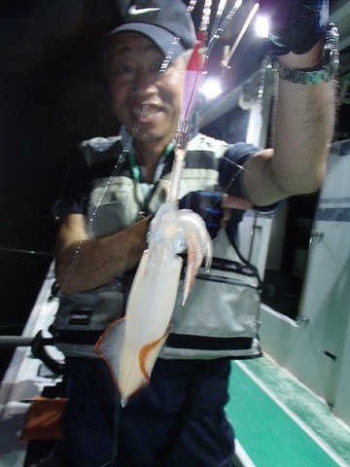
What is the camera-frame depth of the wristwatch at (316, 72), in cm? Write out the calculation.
Opposite edges: (280, 77), (338, 30)
Physical size across the view ≈ 8.3 cm
Size in pixels = √((338 − 280)² + (77 − 30)²) = 75 px
Focal length ≈ 380 px
Depth = focal length × physical size / size in pixels = 380 × 8.3 / 75 = 42.1 cm
